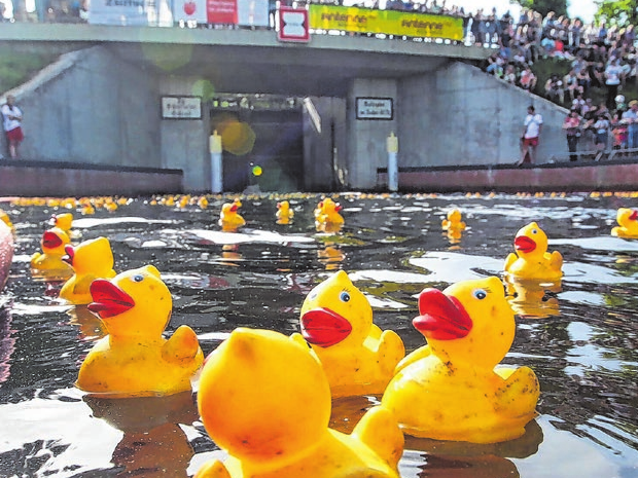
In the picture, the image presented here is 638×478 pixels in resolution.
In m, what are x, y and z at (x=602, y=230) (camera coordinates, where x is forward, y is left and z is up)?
(9.00, -3.60, 0.10)

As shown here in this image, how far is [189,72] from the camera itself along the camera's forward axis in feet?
91.1

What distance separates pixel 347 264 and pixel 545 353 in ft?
10.2

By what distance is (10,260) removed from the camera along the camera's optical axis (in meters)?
5.29

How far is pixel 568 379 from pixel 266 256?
4.40 meters

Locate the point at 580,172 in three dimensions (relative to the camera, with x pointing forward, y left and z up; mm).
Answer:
(19054, -7034, 1792)

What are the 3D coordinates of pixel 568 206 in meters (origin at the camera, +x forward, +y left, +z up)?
(13.85, -4.88, 0.64)

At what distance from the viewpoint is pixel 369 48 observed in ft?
85.4

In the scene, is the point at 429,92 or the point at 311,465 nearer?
the point at 311,465

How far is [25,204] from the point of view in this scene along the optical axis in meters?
15.2

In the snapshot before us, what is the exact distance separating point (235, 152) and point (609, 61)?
67.5 feet

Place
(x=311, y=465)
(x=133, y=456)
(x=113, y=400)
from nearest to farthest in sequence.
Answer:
(x=311, y=465), (x=133, y=456), (x=113, y=400)

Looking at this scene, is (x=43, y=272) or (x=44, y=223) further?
(x=44, y=223)

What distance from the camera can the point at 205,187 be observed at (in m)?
29.2

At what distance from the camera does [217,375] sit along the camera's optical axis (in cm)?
160

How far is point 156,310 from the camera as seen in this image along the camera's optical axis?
2.98 m

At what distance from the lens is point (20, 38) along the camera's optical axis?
2208 centimetres

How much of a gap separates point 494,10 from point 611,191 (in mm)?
13291

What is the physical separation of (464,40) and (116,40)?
13544mm

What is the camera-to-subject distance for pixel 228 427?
159 cm

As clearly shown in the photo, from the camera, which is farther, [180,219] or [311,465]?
[180,219]

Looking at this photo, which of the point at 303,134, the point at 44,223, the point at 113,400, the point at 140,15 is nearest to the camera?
the point at 113,400

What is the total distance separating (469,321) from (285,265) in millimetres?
4222
